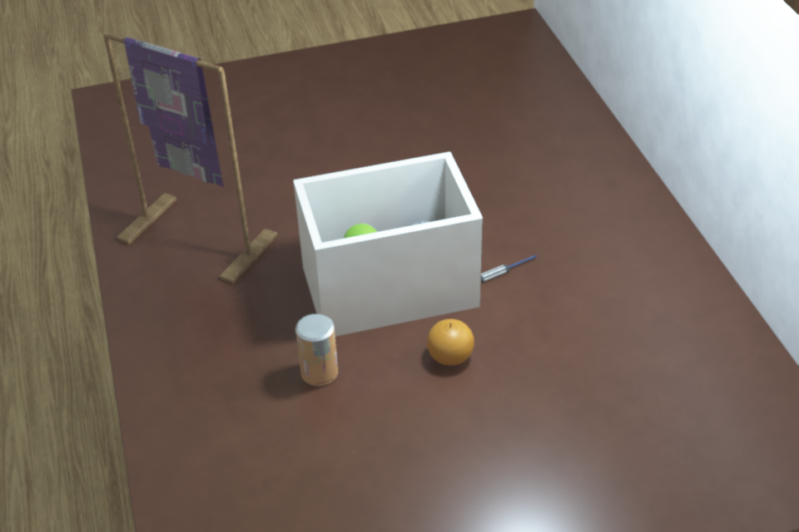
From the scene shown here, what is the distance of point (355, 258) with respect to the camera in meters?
2.060

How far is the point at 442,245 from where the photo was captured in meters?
2.092

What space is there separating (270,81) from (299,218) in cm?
71.0

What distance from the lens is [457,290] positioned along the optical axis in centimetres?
217.7

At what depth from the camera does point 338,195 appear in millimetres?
2199

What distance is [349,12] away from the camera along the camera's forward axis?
4.621 m

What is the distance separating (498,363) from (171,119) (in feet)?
2.461

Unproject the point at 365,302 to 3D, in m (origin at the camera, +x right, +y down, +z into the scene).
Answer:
(-0.061, 0.066, 2.136)

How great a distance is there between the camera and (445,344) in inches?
81.21

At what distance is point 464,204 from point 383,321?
26.5 centimetres

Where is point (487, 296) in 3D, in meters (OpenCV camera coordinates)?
(0.167, 0.058, 2.242)

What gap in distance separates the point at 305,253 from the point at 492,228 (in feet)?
1.332

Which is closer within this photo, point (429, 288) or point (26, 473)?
point (429, 288)

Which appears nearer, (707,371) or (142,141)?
(707,371)

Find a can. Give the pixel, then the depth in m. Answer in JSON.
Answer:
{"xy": [317, 349], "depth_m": 2.017}

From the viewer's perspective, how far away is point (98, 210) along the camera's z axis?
2462mm

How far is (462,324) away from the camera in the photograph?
6.852ft
